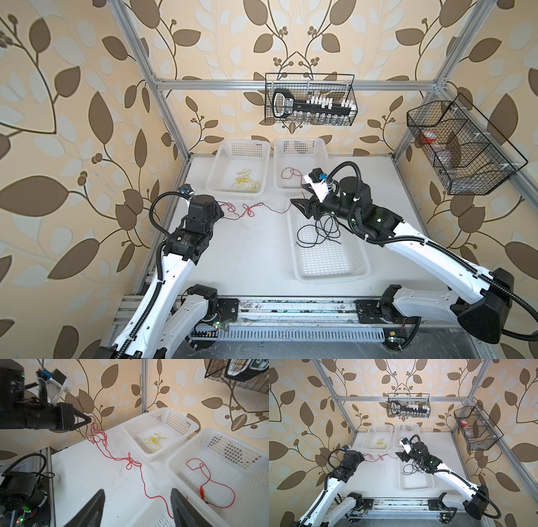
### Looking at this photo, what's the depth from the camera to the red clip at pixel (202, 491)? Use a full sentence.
The camera is separated from the red clip at pixel (202, 491) by 35.9 cm.

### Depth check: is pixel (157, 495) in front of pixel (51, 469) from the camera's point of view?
yes

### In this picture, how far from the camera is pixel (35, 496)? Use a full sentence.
Pixel (35, 496) has a depth from the camera of 33.2 cm.

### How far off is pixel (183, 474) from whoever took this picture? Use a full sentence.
The distance between the lens and pixel (183, 474) is 42.0 cm.

